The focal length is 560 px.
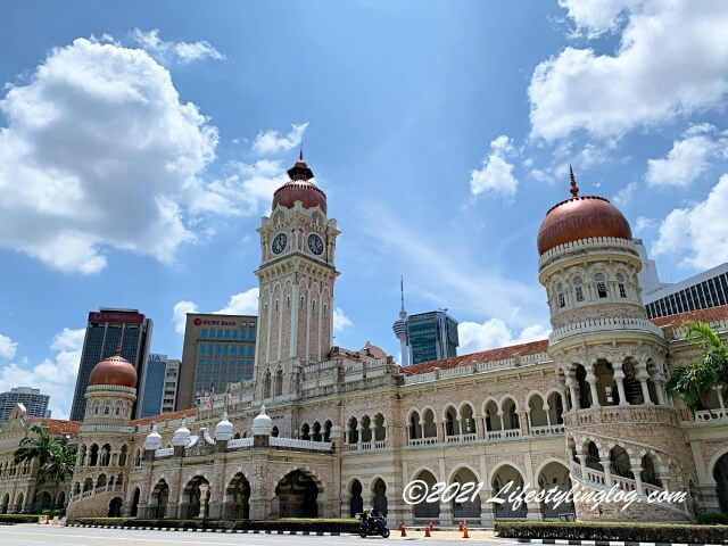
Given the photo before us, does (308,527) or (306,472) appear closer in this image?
(308,527)

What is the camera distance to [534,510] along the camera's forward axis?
2694cm

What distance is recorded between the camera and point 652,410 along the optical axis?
73.9 ft

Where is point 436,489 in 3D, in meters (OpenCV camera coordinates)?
(4.00, 12.00, 31.09)

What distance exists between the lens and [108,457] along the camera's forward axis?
169 feet

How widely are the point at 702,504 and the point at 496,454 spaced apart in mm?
9410

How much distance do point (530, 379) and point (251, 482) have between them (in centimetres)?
1623

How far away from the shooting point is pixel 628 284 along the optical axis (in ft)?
82.2

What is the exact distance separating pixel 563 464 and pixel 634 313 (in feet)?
26.8

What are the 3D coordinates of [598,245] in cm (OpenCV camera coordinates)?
(1042, -124, 2491)

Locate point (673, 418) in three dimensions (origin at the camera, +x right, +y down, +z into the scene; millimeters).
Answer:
(12940, 6055, 23438)

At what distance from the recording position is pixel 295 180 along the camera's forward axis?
48594 mm

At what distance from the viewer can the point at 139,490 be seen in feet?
137

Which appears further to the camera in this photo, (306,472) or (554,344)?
(306,472)

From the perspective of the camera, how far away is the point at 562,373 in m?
25.0

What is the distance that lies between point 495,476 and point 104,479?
36.9m

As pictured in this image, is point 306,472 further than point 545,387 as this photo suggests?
Yes

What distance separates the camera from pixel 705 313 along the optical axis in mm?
27562

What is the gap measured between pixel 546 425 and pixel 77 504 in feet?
123

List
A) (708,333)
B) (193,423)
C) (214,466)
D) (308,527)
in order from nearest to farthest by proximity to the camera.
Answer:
(708,333) < (308,527) < (214,466) < (193,423)

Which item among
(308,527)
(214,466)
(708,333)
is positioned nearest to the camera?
(708,333)

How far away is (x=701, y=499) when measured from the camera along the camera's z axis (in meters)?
22.9

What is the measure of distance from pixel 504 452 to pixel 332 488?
37.8ft
